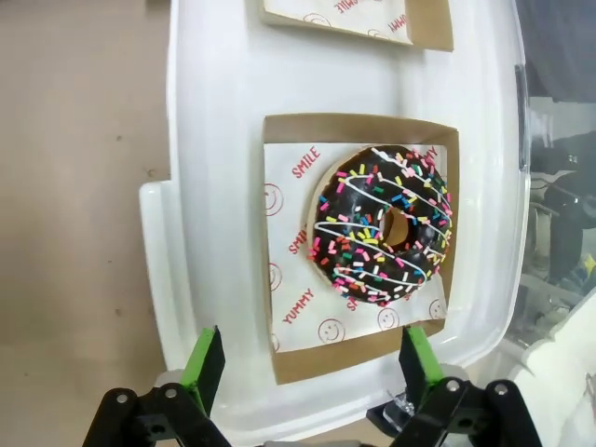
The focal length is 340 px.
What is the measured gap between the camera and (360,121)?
0.170 metres

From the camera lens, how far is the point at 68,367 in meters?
0.165

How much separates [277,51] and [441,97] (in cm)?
11.4

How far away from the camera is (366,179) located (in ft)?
0.551

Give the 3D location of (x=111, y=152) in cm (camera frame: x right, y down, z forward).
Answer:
(-9.2, -4.2, 15.3)

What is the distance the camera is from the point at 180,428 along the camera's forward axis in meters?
0.075

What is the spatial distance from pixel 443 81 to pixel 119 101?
0.660 ft

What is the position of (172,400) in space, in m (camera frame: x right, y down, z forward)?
(-0.035, 0.048, 0.086)

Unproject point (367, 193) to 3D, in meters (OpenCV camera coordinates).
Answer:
(0.038, -0.021, 0.169)

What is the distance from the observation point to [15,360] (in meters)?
0.153

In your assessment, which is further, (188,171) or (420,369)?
(188,171)

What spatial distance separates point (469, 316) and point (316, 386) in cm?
14.9

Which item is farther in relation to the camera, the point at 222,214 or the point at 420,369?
the point at 222,214

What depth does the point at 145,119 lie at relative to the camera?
15.5 cm

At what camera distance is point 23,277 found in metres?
0.149

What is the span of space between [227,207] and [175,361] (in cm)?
8.7

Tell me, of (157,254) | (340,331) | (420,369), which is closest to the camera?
(420,369)

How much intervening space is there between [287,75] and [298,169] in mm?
53

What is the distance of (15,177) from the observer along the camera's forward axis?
139 mm

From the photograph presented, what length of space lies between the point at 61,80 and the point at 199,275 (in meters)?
0.131

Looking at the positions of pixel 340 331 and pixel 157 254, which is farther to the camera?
pixel 340 331

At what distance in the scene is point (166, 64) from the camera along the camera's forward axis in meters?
0.150

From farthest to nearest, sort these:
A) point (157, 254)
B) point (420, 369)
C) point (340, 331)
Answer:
point (340, 331) > point (157, 254) > point (420, 369)
